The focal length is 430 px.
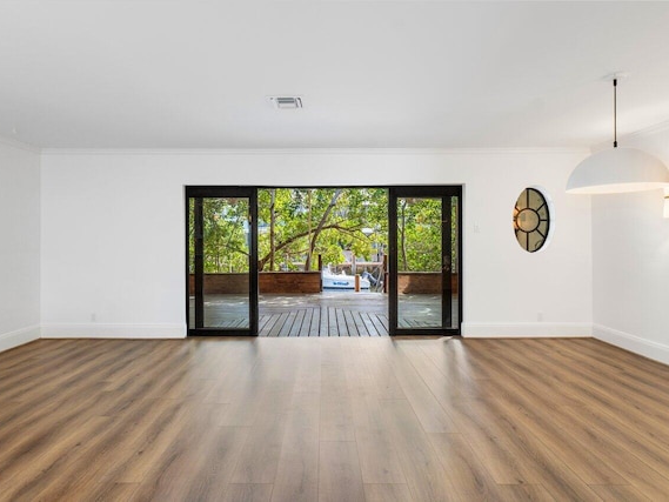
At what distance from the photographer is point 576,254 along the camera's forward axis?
5910 mm

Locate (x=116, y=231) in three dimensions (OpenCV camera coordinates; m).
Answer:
(-2.97, -0.27, 5.75)

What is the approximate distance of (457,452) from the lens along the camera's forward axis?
2.65 metres

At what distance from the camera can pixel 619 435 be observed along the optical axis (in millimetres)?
2898

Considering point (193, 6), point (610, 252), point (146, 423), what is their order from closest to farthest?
point (193, 6), point (146, 423), point (610, 252)

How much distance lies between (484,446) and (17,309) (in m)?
5.56

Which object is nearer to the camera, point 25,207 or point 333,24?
point 333,24

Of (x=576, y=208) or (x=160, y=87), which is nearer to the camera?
(x=160, y=87)

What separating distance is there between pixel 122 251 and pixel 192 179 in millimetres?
1356

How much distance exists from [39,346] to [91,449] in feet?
11.3

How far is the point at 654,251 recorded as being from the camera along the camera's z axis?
488 centimetres

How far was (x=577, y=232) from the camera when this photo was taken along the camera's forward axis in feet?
19.4

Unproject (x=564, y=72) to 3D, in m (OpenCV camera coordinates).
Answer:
(1.74, -1.35, 3.30)

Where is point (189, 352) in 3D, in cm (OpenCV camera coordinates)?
(-172, 120, 505)

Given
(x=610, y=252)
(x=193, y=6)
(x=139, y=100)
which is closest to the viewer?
(x=193, y=6)

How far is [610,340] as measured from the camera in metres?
5.53

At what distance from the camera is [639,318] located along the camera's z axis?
16.7 feet

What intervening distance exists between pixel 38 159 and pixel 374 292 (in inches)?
380

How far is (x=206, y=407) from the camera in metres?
3.33

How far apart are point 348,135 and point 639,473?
4027mm

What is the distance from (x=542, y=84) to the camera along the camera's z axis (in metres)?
3.53

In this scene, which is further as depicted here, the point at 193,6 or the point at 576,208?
the point at 576,208

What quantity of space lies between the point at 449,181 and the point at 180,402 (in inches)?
172
